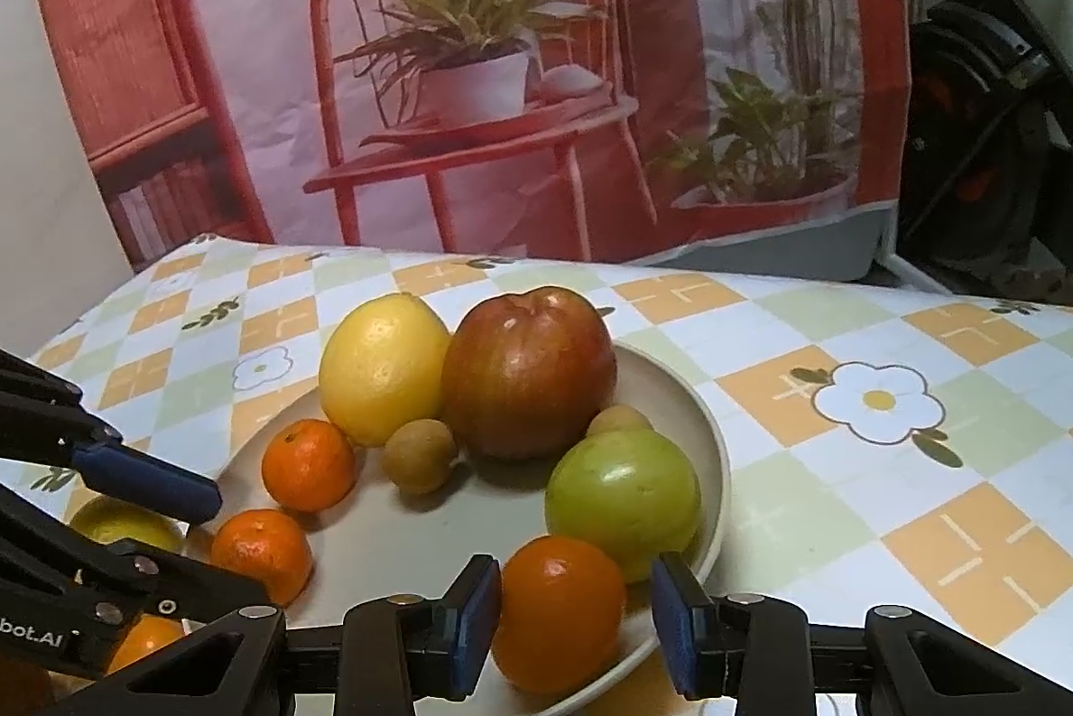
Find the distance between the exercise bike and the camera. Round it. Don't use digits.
Thirty-seven inches.
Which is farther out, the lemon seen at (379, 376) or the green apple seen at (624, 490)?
The lemon.
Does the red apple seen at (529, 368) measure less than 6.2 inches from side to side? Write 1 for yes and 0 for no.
1
